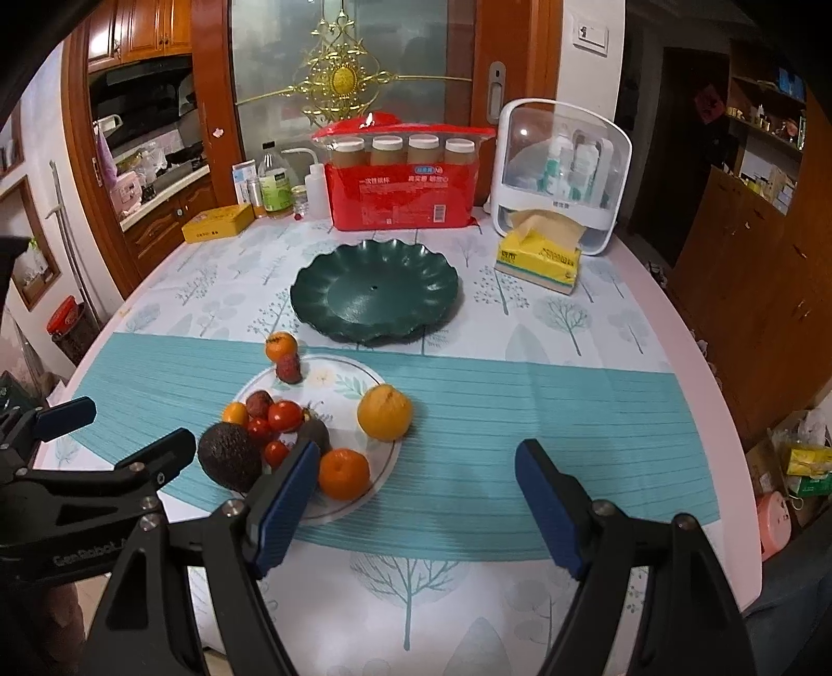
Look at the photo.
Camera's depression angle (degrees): 45 deg
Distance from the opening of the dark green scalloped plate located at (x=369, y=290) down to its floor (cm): 2 cm
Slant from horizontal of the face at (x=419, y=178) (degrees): 85 deg
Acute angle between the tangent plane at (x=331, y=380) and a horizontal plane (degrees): 1 deg
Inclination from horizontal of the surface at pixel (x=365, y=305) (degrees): 2 deg
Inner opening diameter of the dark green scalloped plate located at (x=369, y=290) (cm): 22 cm
